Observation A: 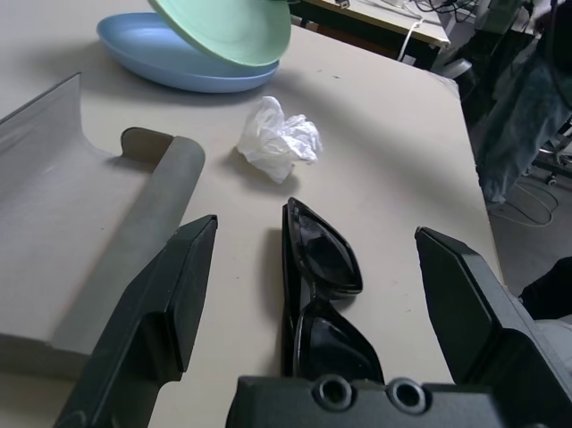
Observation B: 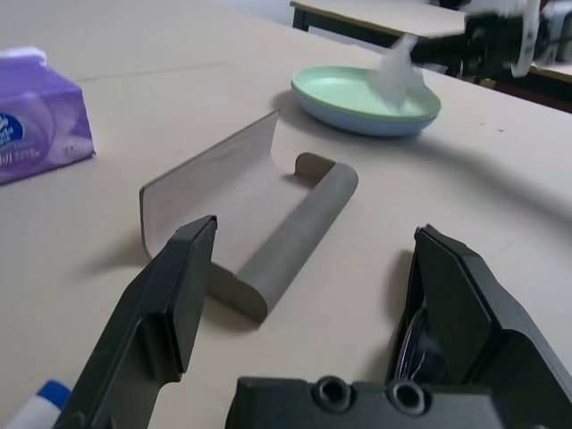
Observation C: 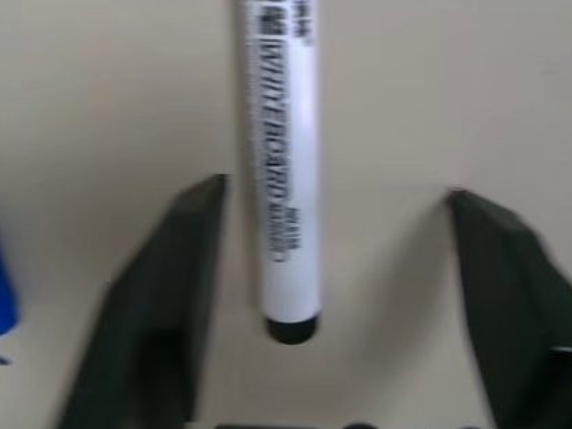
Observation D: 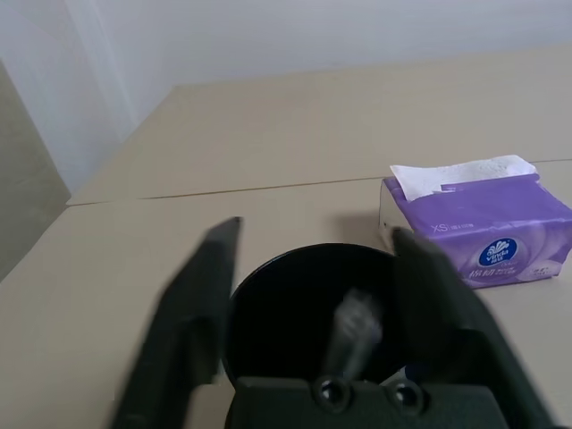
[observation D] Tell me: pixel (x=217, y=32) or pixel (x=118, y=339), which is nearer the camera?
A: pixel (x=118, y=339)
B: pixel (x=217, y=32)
A
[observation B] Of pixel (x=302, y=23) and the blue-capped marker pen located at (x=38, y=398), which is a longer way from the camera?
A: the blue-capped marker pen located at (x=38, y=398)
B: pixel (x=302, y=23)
B
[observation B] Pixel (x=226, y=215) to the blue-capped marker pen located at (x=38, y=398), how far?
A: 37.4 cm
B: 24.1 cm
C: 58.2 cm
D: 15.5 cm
D
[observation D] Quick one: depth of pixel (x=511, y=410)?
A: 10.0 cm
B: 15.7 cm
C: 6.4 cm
C
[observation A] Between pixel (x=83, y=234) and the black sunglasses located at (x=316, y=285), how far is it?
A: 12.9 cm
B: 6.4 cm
A
